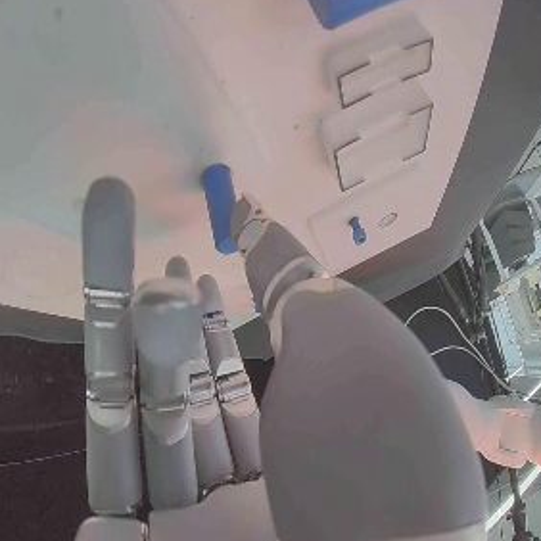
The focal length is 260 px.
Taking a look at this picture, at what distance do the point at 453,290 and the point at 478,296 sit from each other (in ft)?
0.260

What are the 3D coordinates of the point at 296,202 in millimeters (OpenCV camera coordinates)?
(20, -42, 200)

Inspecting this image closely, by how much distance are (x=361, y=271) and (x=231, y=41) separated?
350mm

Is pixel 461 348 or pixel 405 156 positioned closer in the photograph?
pixel 405 156

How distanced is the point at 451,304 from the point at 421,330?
128 mm

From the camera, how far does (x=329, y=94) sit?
0.132 metres

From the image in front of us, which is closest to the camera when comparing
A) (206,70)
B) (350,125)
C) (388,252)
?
(206,70)

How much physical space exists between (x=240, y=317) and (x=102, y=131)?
1.006 ft

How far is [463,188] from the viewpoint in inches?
10.61

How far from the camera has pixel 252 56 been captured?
4.10 inches

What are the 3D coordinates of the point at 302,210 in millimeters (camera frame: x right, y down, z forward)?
(25, -39, 209)

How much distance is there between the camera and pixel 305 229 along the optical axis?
235 millimetres

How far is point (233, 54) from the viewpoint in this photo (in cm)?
10.1

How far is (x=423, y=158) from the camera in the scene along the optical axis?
195 millimetres

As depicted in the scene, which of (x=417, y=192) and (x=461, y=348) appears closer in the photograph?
(x=417, y=192)

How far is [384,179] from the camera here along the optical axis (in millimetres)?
204

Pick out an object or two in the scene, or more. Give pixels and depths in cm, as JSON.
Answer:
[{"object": "small blue peg", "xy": [219, 210], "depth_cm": 12.8}]

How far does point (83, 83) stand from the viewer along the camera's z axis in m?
0.083
